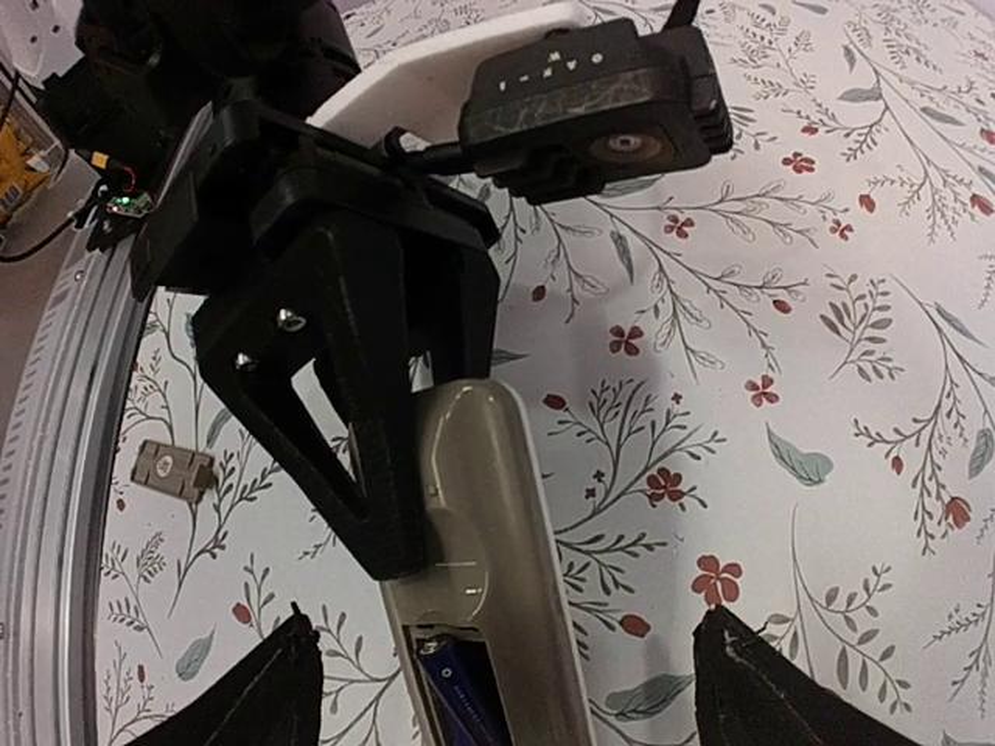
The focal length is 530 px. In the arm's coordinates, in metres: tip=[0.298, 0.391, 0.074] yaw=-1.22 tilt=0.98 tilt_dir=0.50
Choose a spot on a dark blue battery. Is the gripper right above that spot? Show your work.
Dark blue battery: at (474, 723)
Going straight down, the gripper lands at: (521, 640)
Offset right in the picture ≈ -0.014 m
Offset up in the picture ≈ -0.020 m
Picture right, in the arm's axes = (cos(yaw), sin(yaw)) = (cos(-1.22), sin(-1.22)) = (0.344, -0.939)
Picture up, in the arm's axes = (-sin(yaw), cos(yaw)) = (0.939, 0.344)
Move = offset right · picture right + offset up · picture up = -0.014 · (0.344, -0.939) + (-0.020) · (0.939, 0.344) = (-0.024, 0.006) m
New position = tip + move = (0.298, 0.391) + (-0.024, 0.006) = (0.274, 0.397) m
Distance to move = √((-0.024)² + 0.006²) = 0.025 m
Lined up (within 0.02 m)? 0.025 ≥ 0.02, so no
